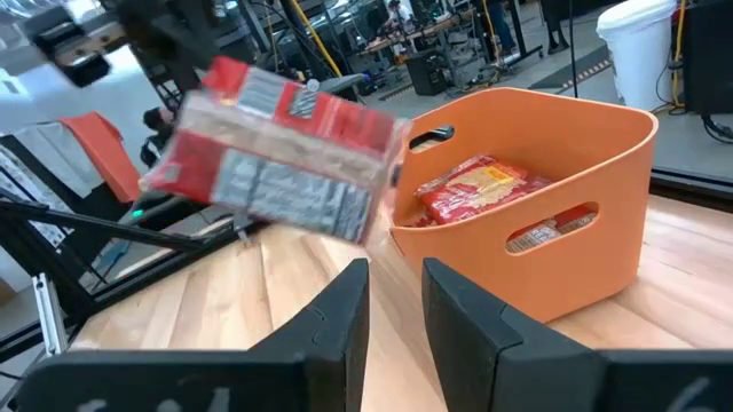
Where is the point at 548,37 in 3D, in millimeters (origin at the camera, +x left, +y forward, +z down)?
(-1812, 3629, -1677)

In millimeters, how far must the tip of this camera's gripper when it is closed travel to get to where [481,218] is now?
120

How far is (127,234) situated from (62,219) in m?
0.094

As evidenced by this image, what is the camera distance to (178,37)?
0.926ft

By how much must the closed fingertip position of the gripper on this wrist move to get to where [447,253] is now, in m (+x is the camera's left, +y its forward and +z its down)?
(-0.040, 0.119, 0.010)

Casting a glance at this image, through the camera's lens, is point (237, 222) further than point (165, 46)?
Yes

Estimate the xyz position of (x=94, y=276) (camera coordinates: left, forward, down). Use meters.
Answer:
(0.519, 0.707, 0.133)

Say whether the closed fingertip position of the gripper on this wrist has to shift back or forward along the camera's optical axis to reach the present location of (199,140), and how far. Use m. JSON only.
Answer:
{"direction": "forward", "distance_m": 0.137}

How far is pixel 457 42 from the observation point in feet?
12.103

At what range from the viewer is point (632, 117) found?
0.239 m

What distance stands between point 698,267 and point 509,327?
294 mm

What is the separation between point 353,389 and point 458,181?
35.8 centimetres

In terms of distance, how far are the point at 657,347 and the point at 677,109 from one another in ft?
8.270

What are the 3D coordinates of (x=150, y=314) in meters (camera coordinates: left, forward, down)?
(0.322, 0.556, 0.161)

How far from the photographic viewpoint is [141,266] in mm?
721

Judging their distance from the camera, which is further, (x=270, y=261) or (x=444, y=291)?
(x=270, y=261)

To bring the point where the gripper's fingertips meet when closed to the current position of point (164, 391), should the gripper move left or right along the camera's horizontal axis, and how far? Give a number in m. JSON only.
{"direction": "left", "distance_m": 0.030}

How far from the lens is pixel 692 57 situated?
70.21 inches

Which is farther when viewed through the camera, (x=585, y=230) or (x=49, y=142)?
(x=49, y=142)

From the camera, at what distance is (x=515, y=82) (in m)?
3.349

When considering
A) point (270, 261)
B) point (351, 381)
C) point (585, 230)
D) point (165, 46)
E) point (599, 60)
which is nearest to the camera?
point (351, 381)

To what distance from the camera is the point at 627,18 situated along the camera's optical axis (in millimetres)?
1943

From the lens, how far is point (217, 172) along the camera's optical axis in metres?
0.248

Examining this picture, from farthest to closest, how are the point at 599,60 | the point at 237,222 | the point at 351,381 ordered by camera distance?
the point at 599,60
the point at 237,222
the point at 351,381

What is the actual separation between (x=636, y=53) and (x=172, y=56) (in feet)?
8.106

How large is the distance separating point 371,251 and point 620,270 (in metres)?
0.267

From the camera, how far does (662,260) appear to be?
281mm
